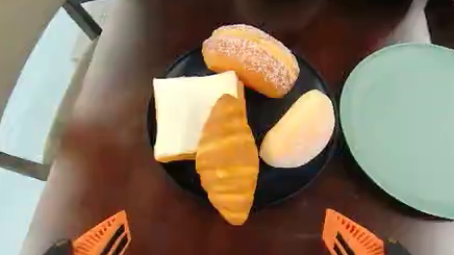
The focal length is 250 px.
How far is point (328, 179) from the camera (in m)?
0.324
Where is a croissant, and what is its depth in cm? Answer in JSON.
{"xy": [229, 161], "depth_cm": 25.5}
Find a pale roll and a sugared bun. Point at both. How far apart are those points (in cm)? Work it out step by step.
Pale roll: pixel (298, 129), depth ≈ 28.8 cm
Sugared bun: pixel (252, 60), depth ≈ 31.6 cm
Offset in the image plane ≈ 10.4 cm
Depth offset = 31.6 − 28.8 = 2.8 cm
Distance = √(offset in the image plane² + depth offset²) = √(10.4² + 2.8²) = 10.8 cm
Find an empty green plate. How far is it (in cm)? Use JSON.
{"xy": [436, 129], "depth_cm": 33.7}
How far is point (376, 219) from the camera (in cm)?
30.7
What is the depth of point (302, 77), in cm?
36.4
